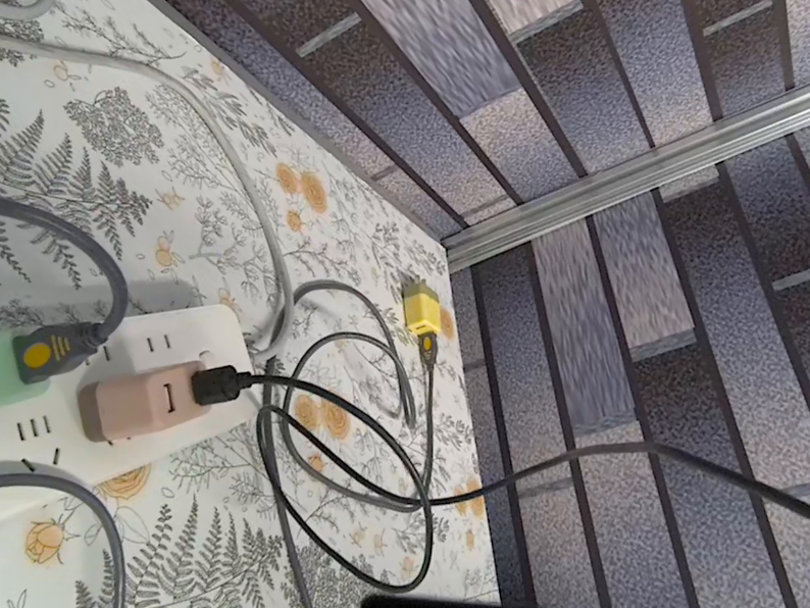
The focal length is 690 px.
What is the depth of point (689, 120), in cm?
85.1
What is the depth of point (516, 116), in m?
0.796
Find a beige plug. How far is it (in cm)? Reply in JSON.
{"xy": [138, 405], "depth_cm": 31.5}
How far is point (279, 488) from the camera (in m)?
0.476
